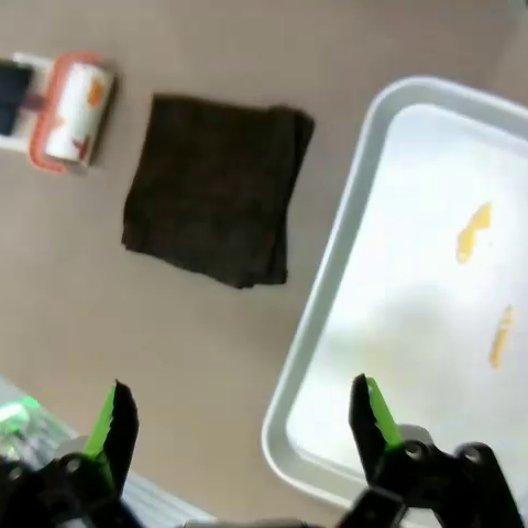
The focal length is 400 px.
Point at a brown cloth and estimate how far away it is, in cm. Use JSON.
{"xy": [206, 209], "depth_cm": 35.3}
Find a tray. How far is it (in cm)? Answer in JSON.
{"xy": [448, 270], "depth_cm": 28.4}
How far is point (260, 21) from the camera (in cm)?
33.8
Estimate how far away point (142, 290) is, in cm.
40.3
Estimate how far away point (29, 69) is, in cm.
35.8
